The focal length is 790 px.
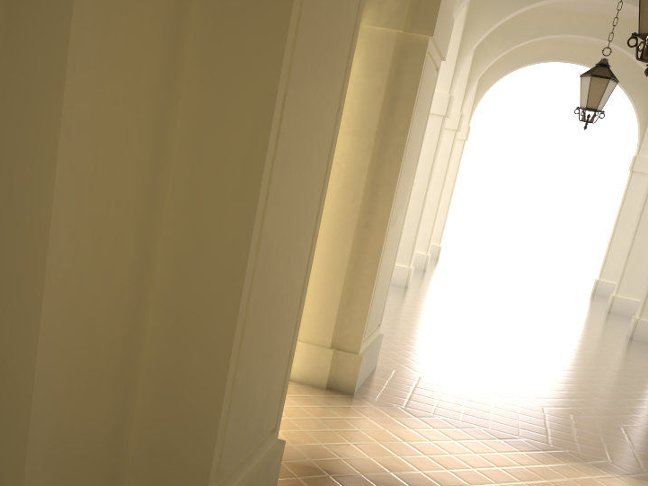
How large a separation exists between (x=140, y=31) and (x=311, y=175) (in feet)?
5.05

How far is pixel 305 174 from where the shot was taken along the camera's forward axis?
4445 mm

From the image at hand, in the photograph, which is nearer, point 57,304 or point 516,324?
point 57,304

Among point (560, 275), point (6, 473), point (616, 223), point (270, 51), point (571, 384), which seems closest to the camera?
point (6, 473)

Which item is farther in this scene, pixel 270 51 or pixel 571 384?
pixel 571 384

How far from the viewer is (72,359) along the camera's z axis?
10.4ft

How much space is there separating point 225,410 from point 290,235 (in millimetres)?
1074

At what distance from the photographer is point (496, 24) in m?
16.7

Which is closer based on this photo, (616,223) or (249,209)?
(249,209)

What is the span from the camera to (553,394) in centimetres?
1004

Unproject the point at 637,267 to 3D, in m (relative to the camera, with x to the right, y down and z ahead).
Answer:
(7.63, 0.64, 19.79)

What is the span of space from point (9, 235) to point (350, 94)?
551cm

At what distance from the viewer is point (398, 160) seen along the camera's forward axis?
26.4ft

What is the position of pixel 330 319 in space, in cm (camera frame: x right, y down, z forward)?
(7, 79, 820)

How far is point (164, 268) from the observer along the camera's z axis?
3.83m

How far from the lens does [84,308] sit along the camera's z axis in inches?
126

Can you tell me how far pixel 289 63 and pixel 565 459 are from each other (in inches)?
209

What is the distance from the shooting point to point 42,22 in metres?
2.80

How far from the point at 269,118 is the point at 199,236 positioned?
2.07ft

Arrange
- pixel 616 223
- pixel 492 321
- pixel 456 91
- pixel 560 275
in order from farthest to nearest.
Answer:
pixel 560 275 > pixel 616 223 > pixel 456 91 > pixel 492 321

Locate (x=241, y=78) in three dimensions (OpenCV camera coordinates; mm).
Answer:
(-374, -724, 3694)

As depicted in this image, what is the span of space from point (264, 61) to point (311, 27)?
425 millimetres

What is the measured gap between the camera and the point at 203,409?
3832mm
